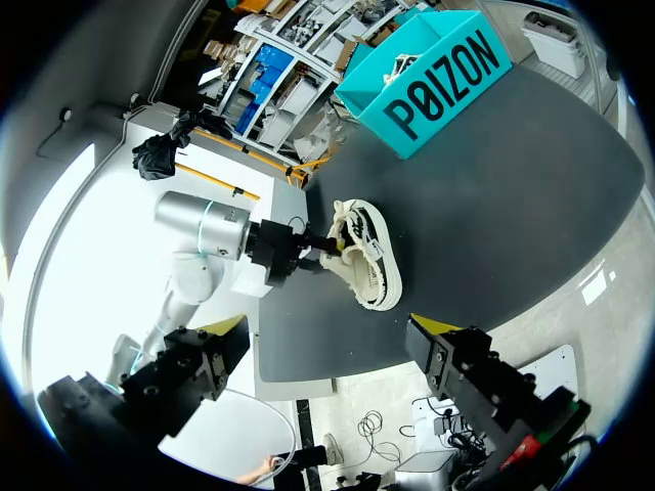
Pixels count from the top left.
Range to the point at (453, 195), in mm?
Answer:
323 mm.
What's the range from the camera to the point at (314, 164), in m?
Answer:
2.301 m.
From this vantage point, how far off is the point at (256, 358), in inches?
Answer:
42.6 in.
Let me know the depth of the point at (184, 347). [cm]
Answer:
6.2 cm.
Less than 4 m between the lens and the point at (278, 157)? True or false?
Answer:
True.
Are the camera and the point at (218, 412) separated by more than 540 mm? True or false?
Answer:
True.
